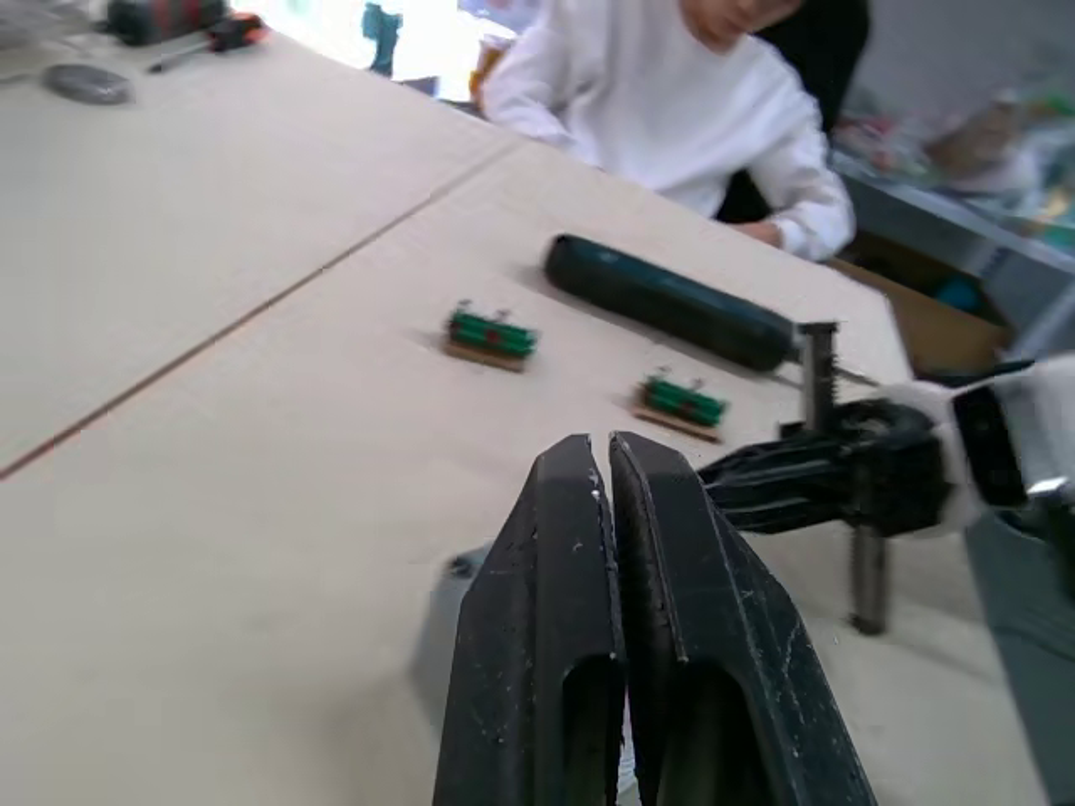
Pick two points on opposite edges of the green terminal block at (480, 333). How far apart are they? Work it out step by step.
Real span ≈ 4.7 cm
Endpoints: (447, 325), (534, 348)
Span in the image = √((534 - 447)² + (348 - 325)²) = 90 px
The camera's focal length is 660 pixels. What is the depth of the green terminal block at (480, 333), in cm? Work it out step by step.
Depth = focal length · real span / span in the image = 660 · 4.7 / 90 = 34.5 cm
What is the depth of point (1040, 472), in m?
0.22
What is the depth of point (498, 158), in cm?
57.8
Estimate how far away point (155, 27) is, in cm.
48.6
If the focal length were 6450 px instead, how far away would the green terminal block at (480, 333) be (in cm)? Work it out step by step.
Depth = focal length · real span / span in the image = 6450 · 4.7 / 90 = 336.8 cm
